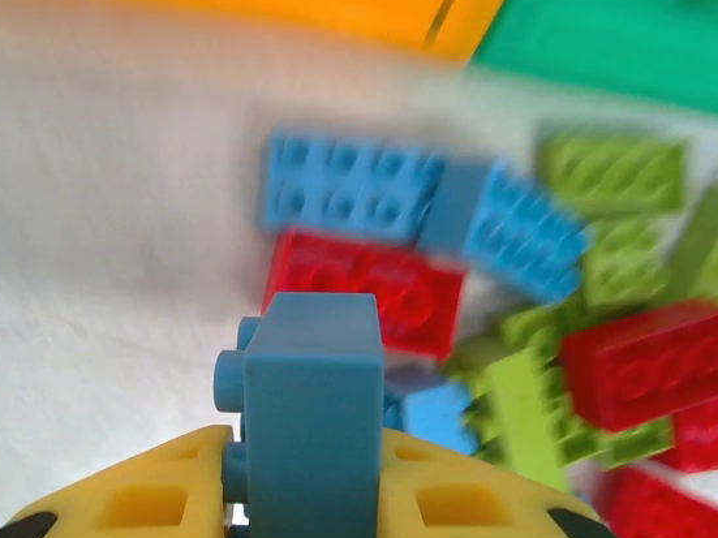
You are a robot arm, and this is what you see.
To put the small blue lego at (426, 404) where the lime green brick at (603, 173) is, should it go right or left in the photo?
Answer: right
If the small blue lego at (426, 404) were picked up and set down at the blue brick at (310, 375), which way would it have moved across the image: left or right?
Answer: left
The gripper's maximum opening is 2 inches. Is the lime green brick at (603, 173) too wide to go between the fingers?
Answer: No.
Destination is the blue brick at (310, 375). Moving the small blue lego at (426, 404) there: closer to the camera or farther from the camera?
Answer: closer
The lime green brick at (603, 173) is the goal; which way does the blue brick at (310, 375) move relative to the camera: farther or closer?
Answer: farther
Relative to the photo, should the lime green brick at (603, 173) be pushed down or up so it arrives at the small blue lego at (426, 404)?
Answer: down
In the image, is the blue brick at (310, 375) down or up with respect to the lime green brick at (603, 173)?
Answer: down
